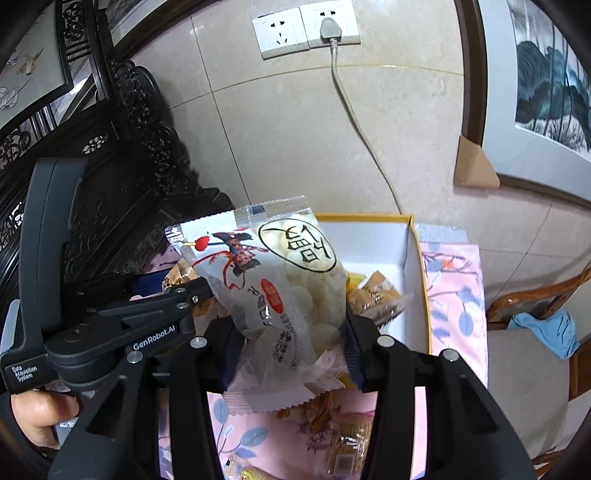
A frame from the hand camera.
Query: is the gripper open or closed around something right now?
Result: it's partly closed, with its jaws around a clear plastic bag.
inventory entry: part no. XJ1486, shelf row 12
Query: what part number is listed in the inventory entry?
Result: the part number listed is XJ1486.
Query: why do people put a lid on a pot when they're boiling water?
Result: a lid keeps the heat in so the water boils faster.
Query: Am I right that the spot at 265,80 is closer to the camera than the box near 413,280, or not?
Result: no
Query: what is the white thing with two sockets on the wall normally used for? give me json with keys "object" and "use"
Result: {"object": "wall power outlet", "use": "plugging in electrical devices to power them"}
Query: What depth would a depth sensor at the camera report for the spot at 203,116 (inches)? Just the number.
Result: 16.3
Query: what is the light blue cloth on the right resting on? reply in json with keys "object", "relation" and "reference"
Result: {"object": "light blue cloth", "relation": "on", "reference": "chair"}
